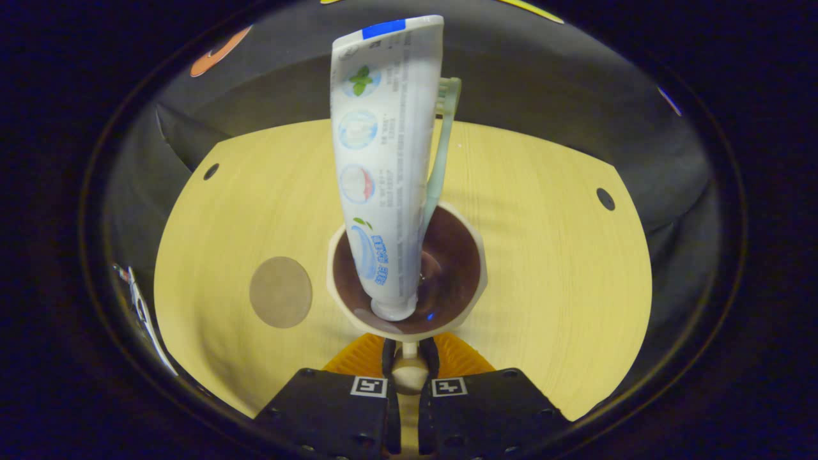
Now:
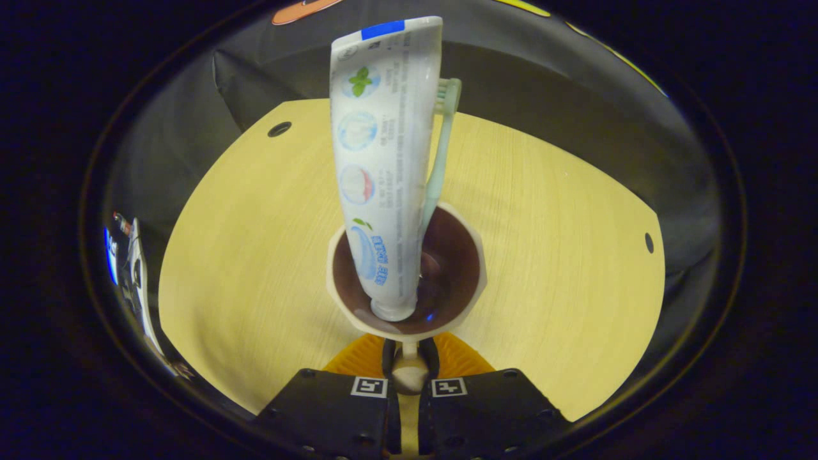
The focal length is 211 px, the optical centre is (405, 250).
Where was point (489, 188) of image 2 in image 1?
[479, 188]
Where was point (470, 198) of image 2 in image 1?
[464, 202]
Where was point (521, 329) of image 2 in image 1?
[541, 318]
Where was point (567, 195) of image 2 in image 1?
[551, 183]
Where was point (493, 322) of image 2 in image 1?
[515, 317]
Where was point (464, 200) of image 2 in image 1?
[459, 204]
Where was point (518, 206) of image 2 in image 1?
[510, 202]
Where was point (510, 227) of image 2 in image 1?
[508, 223]
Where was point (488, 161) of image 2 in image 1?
[471, 162]
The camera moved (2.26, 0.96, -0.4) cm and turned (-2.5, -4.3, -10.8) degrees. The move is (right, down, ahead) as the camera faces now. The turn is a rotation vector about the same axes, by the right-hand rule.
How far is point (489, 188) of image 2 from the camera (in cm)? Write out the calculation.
Match in image 1: (479, 188)
Lens distortion: too large to triangulate
Depth ≈ 23.1 cm
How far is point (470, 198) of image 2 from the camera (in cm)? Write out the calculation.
Match in image 1: (464, 202)
Lens distortion: too large to triangulate
Depth ≈ 22.6 cm
